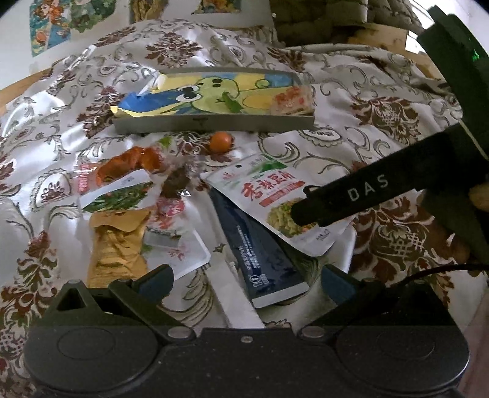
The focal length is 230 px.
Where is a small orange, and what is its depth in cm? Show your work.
Location: (221, 141)
Opposite edges: (209, 142), (232, 142)
Size in the image = 232 - 209 = 23 px
Actual size ≈ 3.2 cm
Distance = focal length · actual size / size in the image = 230 · 3.2 / 23 = 32.0 cm
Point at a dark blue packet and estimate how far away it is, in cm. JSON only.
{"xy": [272, 279], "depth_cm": 16.8}
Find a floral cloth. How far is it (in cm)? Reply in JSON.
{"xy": [376, 104], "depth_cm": 35.6}
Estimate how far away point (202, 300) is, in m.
0.160
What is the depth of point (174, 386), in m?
0.037
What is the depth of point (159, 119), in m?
0.336
